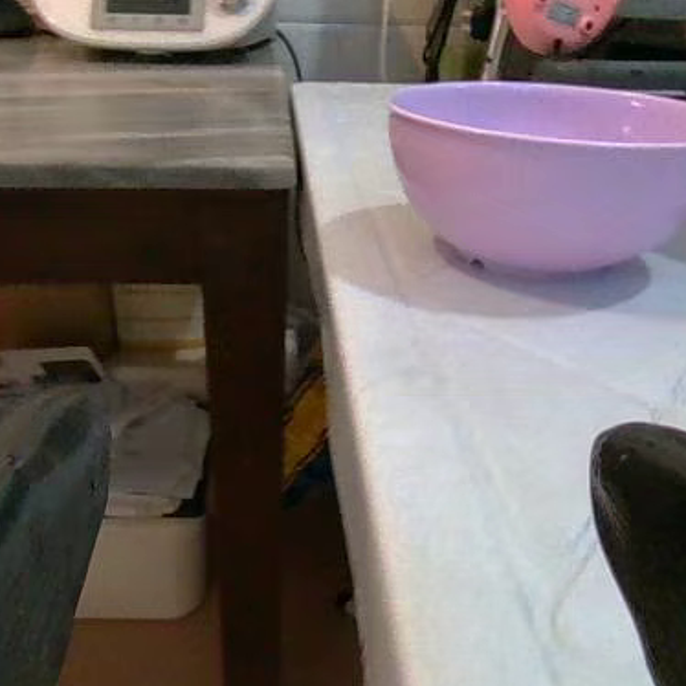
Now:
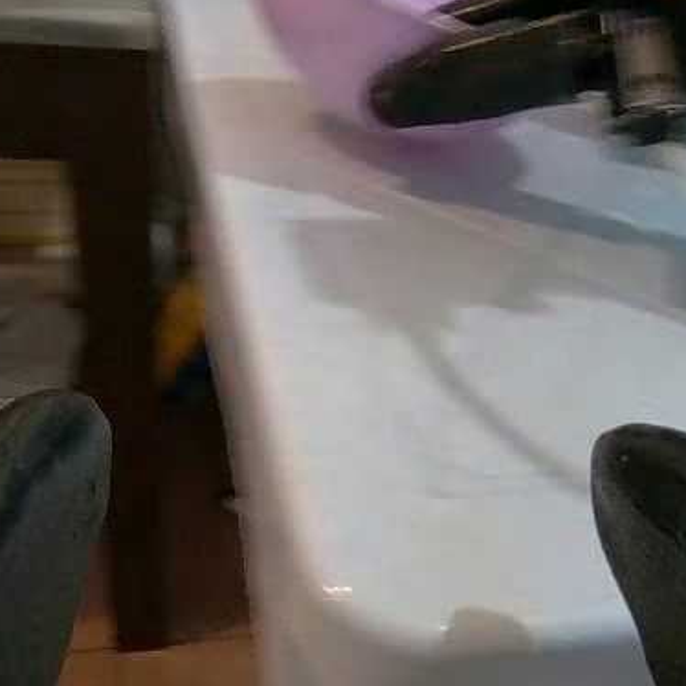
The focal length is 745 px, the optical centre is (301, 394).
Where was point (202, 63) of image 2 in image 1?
[330, 205]
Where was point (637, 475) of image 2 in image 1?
on the gripper
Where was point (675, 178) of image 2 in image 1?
out of view
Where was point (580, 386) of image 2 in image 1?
out of view
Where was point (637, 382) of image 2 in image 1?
out of view
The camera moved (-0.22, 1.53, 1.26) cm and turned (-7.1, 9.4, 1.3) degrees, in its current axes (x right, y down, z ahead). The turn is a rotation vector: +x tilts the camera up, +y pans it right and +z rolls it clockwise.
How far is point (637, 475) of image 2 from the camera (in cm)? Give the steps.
Match in image 1: it moves with the camera, so can't triangulate
Depth: about 9.1 cm
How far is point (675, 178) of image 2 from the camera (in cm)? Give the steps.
Match in image 1: out of view, so can't triangulate
Depth: about 30.0 cm
